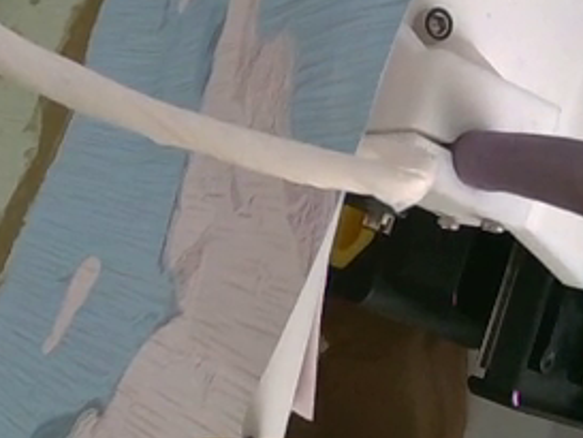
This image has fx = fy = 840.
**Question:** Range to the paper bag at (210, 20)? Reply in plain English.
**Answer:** Maybe 15.0 cm.

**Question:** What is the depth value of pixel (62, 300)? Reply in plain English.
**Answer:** 15.7 cm from the camera.

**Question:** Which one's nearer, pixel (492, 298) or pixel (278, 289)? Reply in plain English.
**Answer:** Pixel (278, 289) is closer.

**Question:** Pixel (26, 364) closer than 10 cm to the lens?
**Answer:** no

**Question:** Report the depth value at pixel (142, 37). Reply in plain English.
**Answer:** Roughly 16.9 cm from the viewpoint.

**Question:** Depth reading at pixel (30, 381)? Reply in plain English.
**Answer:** Maybe 15.5 cm.

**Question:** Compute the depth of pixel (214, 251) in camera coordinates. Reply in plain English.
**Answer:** Approximately 13.0 cm.

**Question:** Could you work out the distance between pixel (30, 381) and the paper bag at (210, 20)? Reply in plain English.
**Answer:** Roughly 7.5 cm.

